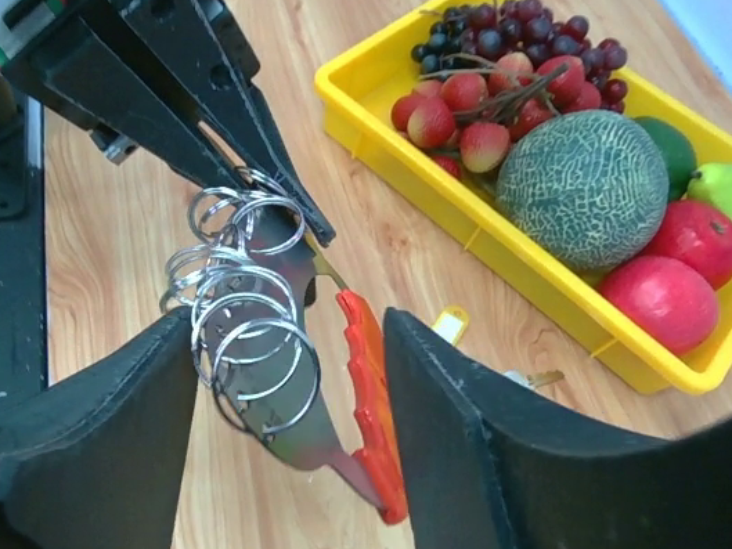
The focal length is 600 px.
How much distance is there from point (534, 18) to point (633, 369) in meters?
0.298

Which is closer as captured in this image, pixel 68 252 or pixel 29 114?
pixel 68 252

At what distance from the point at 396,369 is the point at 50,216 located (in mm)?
399

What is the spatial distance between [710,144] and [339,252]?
1.121 feet

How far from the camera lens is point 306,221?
23.2cm

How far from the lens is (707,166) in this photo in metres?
0.503

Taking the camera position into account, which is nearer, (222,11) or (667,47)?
(222,11)

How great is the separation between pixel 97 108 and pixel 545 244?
1.125ft

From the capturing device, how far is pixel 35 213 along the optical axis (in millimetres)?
432

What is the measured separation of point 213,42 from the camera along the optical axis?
185 mm

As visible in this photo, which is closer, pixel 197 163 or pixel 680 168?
pixel 197 163

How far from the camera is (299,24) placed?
0.603 meters

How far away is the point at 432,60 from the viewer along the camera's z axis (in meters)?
0.560

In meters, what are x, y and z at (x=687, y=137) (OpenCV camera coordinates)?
(0.277, -0.120, 0.545)

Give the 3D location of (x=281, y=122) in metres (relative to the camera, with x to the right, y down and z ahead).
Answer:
(-0.078, -0.139, 0.533)

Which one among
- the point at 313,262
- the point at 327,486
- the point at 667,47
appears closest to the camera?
the point at 313,262

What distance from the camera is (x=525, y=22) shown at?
0.521 m

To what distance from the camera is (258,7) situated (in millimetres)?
604

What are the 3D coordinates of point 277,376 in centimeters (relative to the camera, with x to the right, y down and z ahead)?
(-2.2, 2.6, 14.8)

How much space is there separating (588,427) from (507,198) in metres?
0.396

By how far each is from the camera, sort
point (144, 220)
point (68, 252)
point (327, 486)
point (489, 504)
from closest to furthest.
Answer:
point (489, 504) < point (327, 486) < point (68, 252) < point (144, 220)

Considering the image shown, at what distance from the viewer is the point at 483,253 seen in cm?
48.9

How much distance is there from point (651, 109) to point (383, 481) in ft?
1.694
